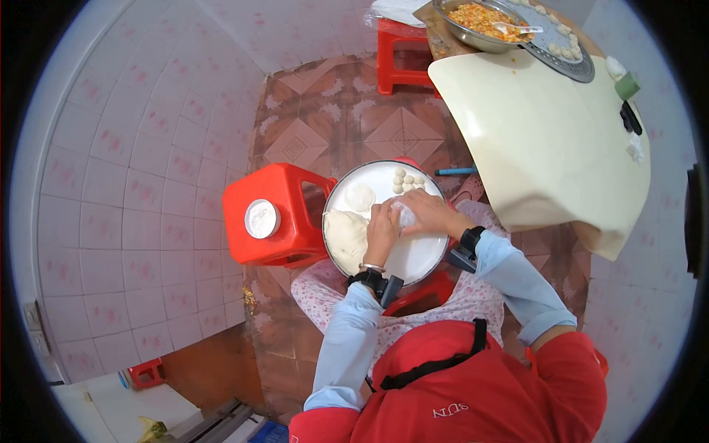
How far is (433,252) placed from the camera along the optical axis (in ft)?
1.809

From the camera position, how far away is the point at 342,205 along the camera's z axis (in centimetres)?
61.0

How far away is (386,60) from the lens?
93.4 cm

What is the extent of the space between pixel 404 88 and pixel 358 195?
886mm

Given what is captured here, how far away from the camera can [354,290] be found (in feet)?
1.330

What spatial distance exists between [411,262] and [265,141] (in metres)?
1.147

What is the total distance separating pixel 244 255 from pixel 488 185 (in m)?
0.710

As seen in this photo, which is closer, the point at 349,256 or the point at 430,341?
the point at 430,341

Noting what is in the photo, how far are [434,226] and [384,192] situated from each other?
0.611ft

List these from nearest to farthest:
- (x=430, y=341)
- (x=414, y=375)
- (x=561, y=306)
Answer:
1. (x=561, y=306)
2. (x=414, y=375)
3. (x=430, y=341)

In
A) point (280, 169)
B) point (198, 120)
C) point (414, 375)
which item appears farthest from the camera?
point (198, 120)

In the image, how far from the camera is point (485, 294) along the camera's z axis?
47.9cm

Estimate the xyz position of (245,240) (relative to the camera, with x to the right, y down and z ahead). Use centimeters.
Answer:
(-36.9, 6.0, 68.4)

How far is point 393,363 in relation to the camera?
0.395 metres

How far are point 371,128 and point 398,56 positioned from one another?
590 mm

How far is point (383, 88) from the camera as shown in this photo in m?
1.099

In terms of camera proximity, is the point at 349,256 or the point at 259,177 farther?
the point at 259,177

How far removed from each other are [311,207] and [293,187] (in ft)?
1.105

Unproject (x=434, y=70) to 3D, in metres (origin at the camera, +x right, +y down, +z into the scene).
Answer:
(0.154, -0.305, 0.363)

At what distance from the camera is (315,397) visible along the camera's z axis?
23.9 cm

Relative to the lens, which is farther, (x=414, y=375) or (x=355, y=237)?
(x=355, y=237)

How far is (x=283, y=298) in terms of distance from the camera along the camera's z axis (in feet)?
3.839

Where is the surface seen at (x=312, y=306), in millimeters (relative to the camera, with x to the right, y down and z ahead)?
(-122, 232, 587)
